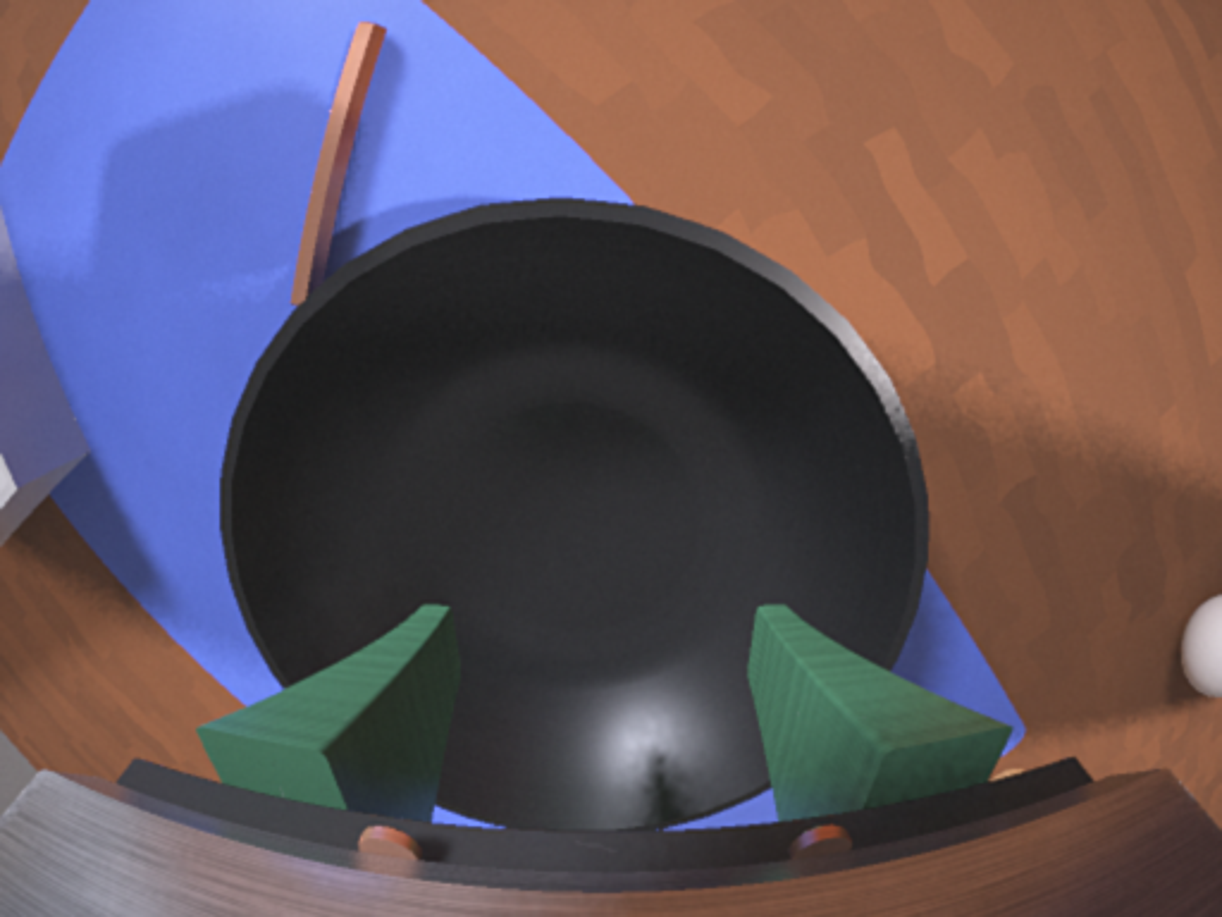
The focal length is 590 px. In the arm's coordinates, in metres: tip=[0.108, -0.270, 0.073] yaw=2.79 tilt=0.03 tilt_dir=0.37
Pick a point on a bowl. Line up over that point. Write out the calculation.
Bowl: at (574, 497)
Where the gripper would land: (609, 506)
Error right in the image ≈ -0.008 m
Error up in the image ≈ 0.002 m
Image right, in the arm's axes = (cos(yaw), sin(yaw)) = (cos(2.79), sin(2.79)) = (-0.939, 0.344)
Image up, in the arm's axes = (-sin(yaw), cos(yaw)) = (-0.344, -0.939)
Move = error right × image right + error up × image up = -0.008 × (-0.939, 0.344) + 0.002 × (-0.344, -0.939) = (0.007, -0.005) m
Target = tip + move = (0.108, -0.270) + (0.007, -0.005) = (0.115, -0.275) m
Length of the move = √(0.007² + (-0.005)²) = 0.009 m
Already lined up (within 0.02 m)? 0.009 < 0.02, so yes
